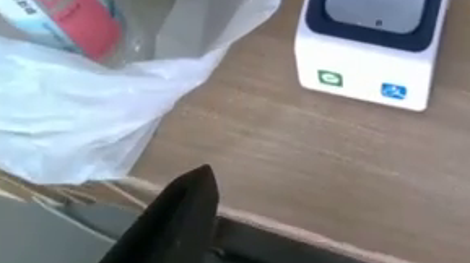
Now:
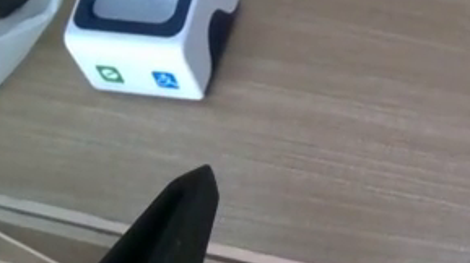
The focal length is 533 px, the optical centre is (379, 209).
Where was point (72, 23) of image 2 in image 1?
[304, 24]
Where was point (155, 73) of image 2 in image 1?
[385, 85]
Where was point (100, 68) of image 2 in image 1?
[321, 72]
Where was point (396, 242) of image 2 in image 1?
out of view
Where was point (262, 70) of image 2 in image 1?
out of view
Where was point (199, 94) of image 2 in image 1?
[422, 106]
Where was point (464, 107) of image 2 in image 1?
out of view
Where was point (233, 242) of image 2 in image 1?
out of view
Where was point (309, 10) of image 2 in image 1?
out of view
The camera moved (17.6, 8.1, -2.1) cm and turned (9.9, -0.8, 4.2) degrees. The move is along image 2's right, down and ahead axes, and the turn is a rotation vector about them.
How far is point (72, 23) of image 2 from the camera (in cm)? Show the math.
Match in image 1: (304, 24)
Lens distortion: small
Corrected for the turn = (304, 24) rotated by (-9.9, 0.8, -4.2) degrees = (305, 128)
Parallax in x = 305 - 72 = 233 px
Pixels from centre = 305 - 379 = -74 px
Depth = (focal length · move right - pixels from centre · move ahead) / parallax = (533 · 17.6 - (-74) · (-2.1)) / 233 = (9380.8 - 155.4) / 233 = 9225.4 / 233 = 39.6 cm
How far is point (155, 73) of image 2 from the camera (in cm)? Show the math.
Match in image 1: (385, 85)
Lens distortion: small
Corrected for the turn = (385, 85) rotated by (-9.9, 0.8, -4.2) degrees = (387, 179)
Parallax in x = 387 - 155 = 232 px
Pixels from centre = 387 - 379 = 8 px
Depth = (focal length · move right - pixels from centre · move ahead) / parallax = (533 · 17.6 - 8 · (-2.1)) / 232 = (9380.8 - (-16.8)) / 232 = 9397.6 / 232 = 40.5 cm
